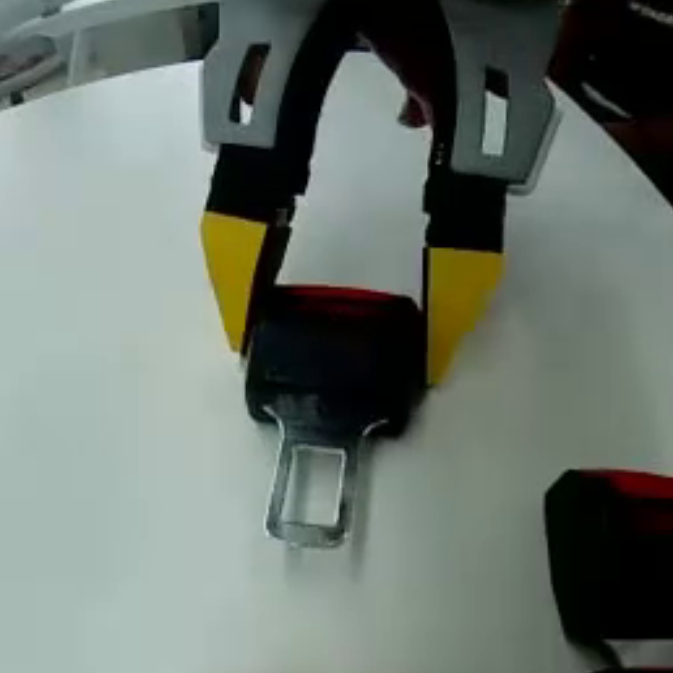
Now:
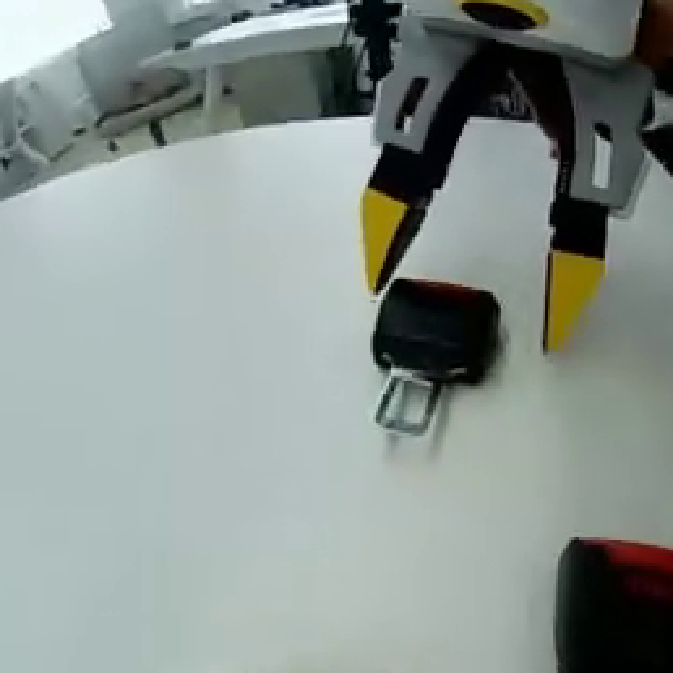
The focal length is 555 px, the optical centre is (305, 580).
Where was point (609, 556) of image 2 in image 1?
[616, 487]
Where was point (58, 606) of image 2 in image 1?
out of view
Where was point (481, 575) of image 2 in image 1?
[448, 523]
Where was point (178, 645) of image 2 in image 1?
[87, 662]
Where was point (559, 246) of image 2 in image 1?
moved
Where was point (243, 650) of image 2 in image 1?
[170, 657]
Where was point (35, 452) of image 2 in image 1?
out of view
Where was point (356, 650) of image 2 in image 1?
[313, 637]
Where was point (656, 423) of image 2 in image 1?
[606, 338]
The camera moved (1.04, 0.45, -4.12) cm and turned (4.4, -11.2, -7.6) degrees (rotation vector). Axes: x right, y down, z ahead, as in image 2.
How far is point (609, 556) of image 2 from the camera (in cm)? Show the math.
Match in image 1: (616, 487)
Lens distortion: too large to triangulate
Depth ≈ 15.0 cm
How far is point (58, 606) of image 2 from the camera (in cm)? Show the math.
Match in image 1: out of view, so can't triangulate
Depth ≈ 20.8 cm
